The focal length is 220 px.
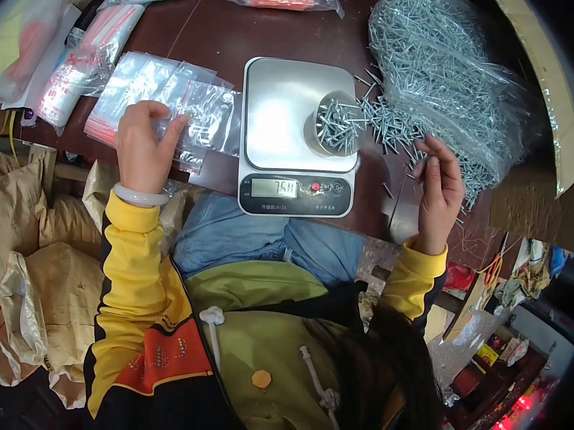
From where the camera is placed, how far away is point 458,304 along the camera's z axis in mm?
579

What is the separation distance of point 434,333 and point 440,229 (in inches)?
72.62

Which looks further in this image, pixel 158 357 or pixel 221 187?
pixel 221 187

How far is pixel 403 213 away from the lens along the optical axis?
33.3cm

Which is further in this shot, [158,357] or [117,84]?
[117,84]

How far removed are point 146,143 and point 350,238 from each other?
1.079 feet

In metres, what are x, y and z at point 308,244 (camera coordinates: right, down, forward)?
(0.037, 0.052, 0.379)

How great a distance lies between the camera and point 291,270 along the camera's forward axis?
33.3 cm

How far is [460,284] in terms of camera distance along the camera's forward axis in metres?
0.693

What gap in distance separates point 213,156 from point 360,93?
23.3 centimetres

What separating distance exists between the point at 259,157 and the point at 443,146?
0.716 feet

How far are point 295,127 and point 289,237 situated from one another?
209mm

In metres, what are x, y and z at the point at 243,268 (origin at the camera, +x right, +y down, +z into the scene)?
(-0.062, 0.077, 0.304)

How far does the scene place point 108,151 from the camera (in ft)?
0.775

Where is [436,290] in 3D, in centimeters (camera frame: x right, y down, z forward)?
(21.9, 10.7, 25.1)

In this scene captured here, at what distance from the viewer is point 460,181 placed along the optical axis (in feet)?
0.648

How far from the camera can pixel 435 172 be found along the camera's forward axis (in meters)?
0.213

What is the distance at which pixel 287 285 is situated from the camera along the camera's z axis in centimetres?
29.9

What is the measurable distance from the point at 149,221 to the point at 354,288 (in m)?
0.354

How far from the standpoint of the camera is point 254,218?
0.332 meters
